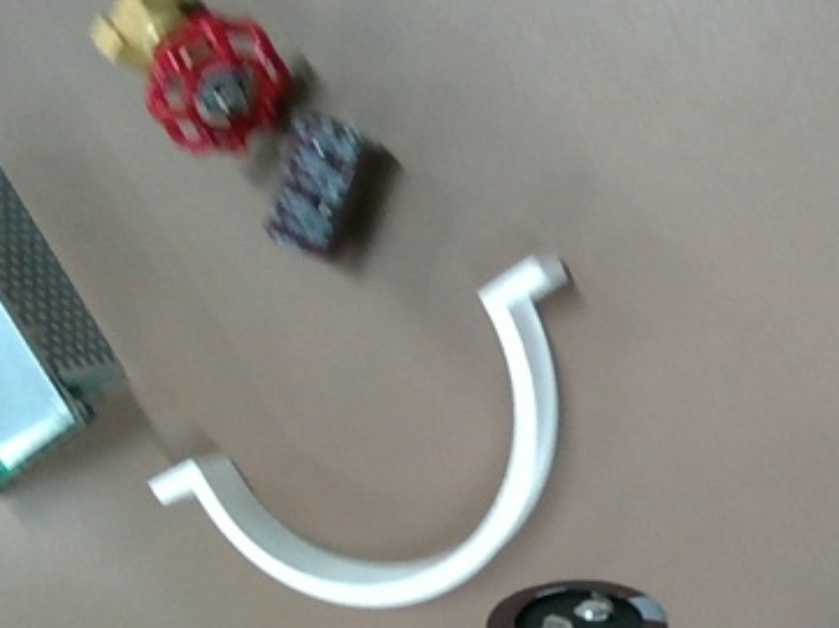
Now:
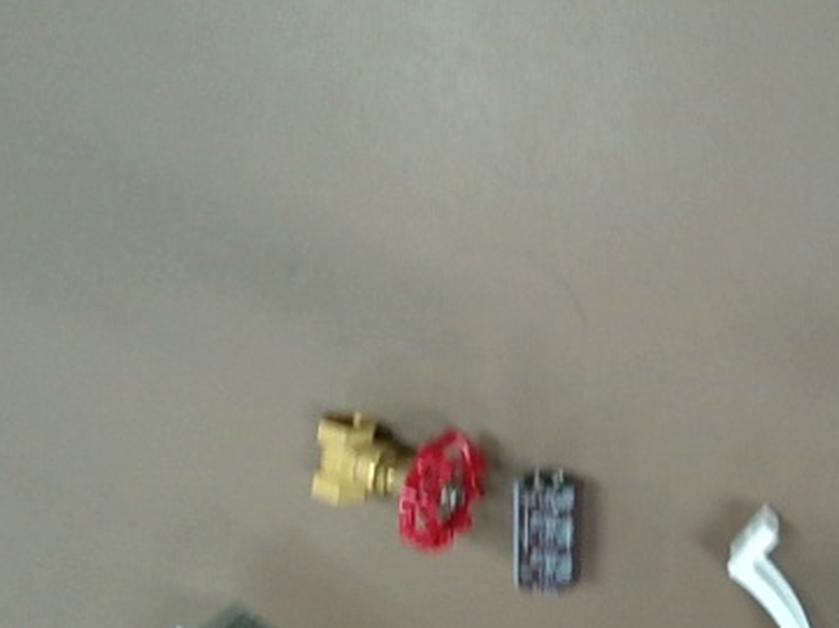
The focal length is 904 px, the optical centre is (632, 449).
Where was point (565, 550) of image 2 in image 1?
[324, 205]
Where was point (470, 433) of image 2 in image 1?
[280, 46]
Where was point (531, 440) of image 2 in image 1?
[349, 89]
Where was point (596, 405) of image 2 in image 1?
[426, 74]
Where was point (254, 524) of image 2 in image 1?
[36, 69]
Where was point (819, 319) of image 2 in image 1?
[691, 67]
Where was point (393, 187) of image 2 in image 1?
out of view
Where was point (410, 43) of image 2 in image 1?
out of view
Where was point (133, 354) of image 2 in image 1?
out of view
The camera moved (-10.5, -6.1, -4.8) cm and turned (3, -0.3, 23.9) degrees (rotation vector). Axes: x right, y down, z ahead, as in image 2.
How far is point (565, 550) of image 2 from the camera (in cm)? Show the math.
Match in image 1: (324, 205)
Lens distortion: small
Without the rotation = (324, 205) rotated by (-3, 0.3, -23.9) degrees = (270, 397)
Disparity in x = 270 - 565 = -295 px
Pixels from centre = 270 - 632 = -362 px
Depth = (focal length * move right - pixels from centre * move ahead) / disparity = (904 * (-10.5) - (-362) * (-4.8)) / (-295) = (-9492 - 1737.6) / (-295) = -11229.6 / (-295) = 38.1 cm
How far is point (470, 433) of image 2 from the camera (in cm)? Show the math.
Match in image 1: (280, 46)
Lens distortion: small
Without the rotation = (280, 46) rotated by (-3, 0.3, -23.9) degrees = (170, 272)
Disparity in x = 170 - 470 = -300 px
Pixels from centre = 170 - 632 = -462 px
Depth = (focal length * move right - pixels from centre * move ahead) / disparity = (904 * (-10.5) - (-462) * (-4.8)) / (-300) = (-9492 - 2217.6) / (-300) = -11709.6 / (-300) = 39.0 cm
